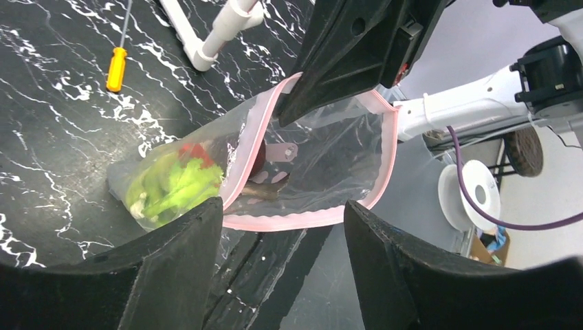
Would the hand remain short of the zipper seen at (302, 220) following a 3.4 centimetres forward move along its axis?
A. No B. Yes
A
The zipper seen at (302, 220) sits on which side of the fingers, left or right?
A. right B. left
A
